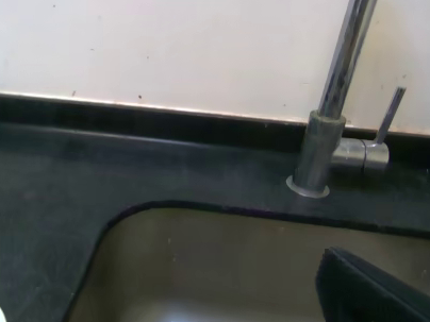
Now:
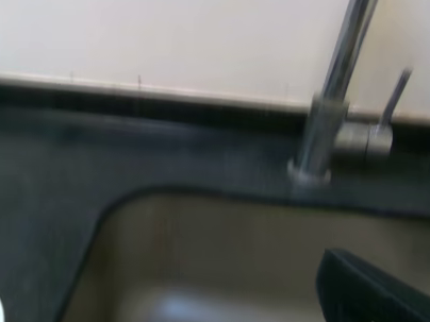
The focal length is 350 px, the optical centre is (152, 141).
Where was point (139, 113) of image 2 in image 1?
[140, 129]
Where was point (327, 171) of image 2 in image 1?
[325, 187]
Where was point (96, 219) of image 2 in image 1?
[97, 234]
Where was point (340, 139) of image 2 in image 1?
[337, 156]
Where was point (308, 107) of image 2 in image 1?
[305, 124]
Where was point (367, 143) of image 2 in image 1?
[364, 160]
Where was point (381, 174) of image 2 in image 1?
[380, 189]
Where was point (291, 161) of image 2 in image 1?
[289, 176]
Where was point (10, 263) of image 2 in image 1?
[11, 277]
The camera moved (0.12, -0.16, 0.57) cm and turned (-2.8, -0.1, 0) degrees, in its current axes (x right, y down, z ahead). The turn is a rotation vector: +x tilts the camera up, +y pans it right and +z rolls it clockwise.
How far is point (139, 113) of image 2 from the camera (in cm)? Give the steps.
Match in image 1: (140, 129)
Lens distortion: small
Corrected for the turn = (140, 129) rotated by (2.8, 0.1, 0) degrees = (141, 112)
Disparity in x = 141 - 139 = 2 px, too small to triangulate
Depth by eye: about 50.4 cm
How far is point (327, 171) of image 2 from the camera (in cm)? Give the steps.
Match in image 1: (325, 187)
Lens distortion: small
Corrected for the turn = (325, 187) rotated by (2.8, 0.1, 0) degrees = (325, 170)
Disparity in x = 325 - 327 = -2 px, too small to triangulate
Depth by eye: about 39.8 cm
